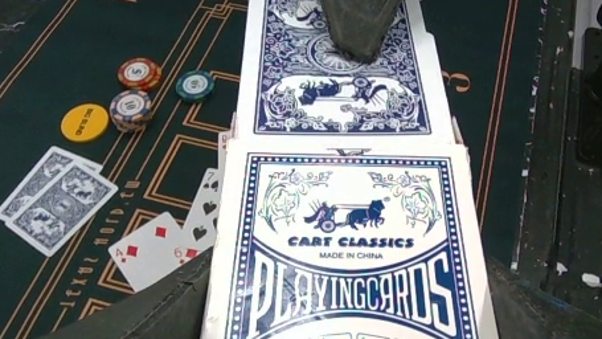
(1) What distance separates the thin playing card at <77, 193> from the camera? Reply in plain English.
Solution: It's roughly 50.0 cm from the lens.
(2) How long does the thin playing card at <77, 193> measure from end to end? Reply in plain English.
Solution: Around 8.7 cm, longest side.
